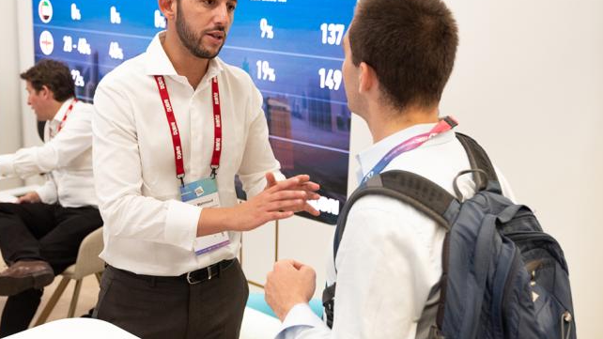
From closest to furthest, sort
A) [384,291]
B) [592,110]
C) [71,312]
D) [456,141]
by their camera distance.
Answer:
[384,291] → [456,141] → [592,110] → [71,312]

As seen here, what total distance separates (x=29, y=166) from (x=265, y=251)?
4.25 feet

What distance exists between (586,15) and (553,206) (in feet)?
2.34

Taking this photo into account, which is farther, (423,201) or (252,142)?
(252,142)

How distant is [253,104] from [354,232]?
110 cm

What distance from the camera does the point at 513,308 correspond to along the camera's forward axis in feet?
4.11

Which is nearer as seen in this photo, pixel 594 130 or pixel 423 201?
pixel 423 201

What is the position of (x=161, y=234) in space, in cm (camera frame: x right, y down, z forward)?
(-37, 17, 191)

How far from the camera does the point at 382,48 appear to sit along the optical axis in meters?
1.34

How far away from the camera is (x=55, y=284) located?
176 inches

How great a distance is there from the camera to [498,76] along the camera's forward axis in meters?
2.95

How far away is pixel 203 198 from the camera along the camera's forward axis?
6.91 feet

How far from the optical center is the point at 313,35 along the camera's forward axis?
140 inches

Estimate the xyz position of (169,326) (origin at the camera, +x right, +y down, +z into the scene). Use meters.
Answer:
(-0.38, 0.45, 2.10)

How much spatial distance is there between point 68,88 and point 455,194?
2.98 meters

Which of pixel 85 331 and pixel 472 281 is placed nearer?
pixel 472 281

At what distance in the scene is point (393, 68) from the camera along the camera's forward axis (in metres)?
1.35

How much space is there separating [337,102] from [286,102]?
0.33m

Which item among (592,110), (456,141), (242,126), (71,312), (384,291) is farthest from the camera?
(71,312)

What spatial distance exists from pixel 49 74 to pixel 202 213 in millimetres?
2197

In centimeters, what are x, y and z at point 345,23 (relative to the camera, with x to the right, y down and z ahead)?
(20, -67, 342)

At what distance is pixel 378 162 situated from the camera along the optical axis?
1.41 meters

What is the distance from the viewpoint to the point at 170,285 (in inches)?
82.1
